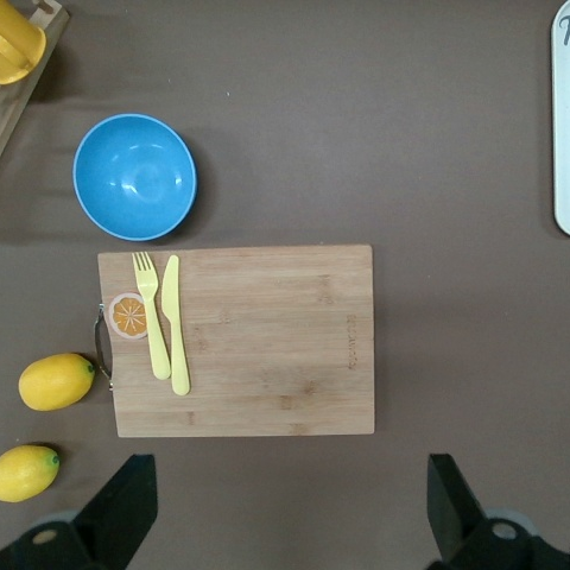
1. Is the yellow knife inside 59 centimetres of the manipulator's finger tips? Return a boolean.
True
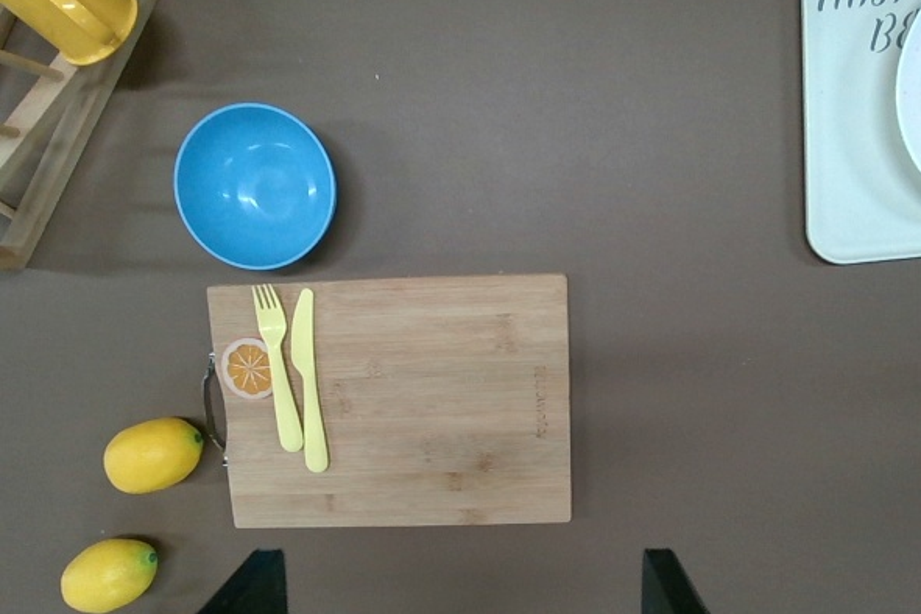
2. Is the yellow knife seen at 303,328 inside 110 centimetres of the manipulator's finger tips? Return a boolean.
True
